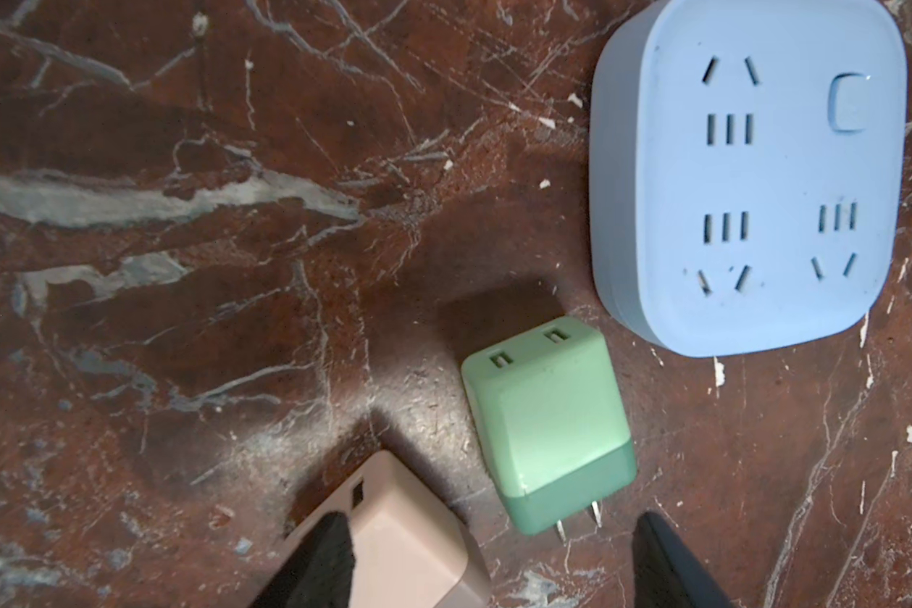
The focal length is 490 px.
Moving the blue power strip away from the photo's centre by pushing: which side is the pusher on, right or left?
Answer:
Left.
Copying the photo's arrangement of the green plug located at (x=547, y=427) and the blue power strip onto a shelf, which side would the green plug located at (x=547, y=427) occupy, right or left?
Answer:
Left.
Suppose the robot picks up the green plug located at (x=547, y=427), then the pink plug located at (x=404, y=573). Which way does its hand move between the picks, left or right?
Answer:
Left.
